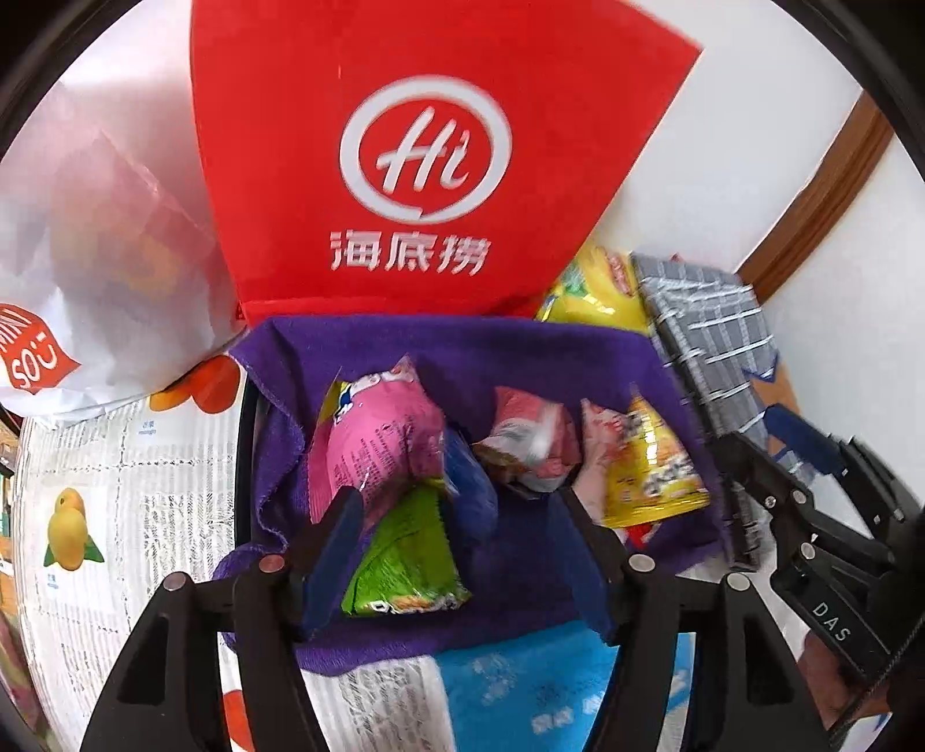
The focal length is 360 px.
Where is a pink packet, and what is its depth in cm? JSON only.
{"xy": [377, 439], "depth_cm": 16.3}
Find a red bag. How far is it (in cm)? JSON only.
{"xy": [399, 155], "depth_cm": 14.0}
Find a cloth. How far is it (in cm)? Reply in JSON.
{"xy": [463, 356], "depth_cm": 26.6}
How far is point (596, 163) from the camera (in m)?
0.15
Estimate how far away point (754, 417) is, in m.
0.31
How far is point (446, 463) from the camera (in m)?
0.17
